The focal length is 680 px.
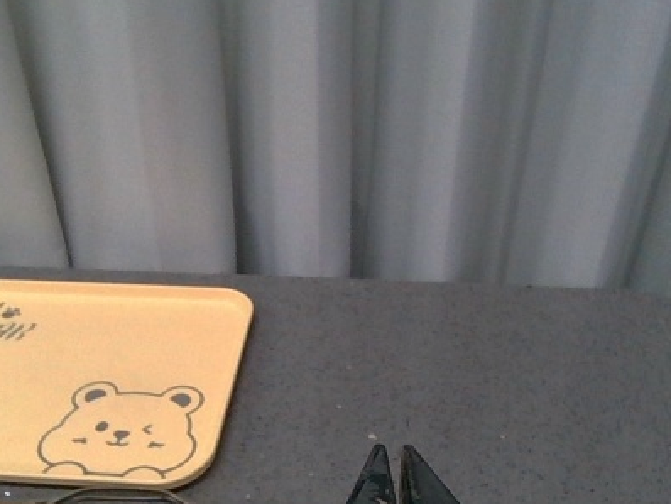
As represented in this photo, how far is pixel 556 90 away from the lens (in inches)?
23.43

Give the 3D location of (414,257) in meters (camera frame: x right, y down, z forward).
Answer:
(0.076, 0.007, 0.655)

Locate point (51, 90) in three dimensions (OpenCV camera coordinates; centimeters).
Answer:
(-24.2, -13.7, 58.1)

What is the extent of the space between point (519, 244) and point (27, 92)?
0.470 metres

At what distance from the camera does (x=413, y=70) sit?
58.3cm

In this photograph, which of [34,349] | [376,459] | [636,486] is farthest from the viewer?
[34,349]

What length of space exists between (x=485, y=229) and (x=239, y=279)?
0.241 m

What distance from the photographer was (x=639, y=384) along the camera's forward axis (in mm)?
510

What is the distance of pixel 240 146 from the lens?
0.621 meters

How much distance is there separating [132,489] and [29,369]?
164mm

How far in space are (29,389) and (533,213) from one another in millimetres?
466

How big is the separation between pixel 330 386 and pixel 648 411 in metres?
0.232

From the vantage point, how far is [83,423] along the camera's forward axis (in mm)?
454

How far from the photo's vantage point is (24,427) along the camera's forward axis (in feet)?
1.478

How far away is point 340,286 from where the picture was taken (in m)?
0.630

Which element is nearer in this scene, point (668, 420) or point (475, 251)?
point (668, 420)

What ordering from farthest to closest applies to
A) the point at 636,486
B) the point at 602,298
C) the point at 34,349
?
the point at 602,298 > the point at 34,349 > the point at 636,486

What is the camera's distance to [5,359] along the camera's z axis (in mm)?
518

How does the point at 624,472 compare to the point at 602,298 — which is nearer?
the point at 624,472

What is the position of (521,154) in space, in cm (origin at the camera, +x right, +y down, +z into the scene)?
(17.0, -8.8, 63.0)

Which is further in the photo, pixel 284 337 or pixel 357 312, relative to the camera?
pixel 357 312

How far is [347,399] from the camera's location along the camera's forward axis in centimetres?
48.6

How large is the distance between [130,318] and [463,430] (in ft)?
0.967
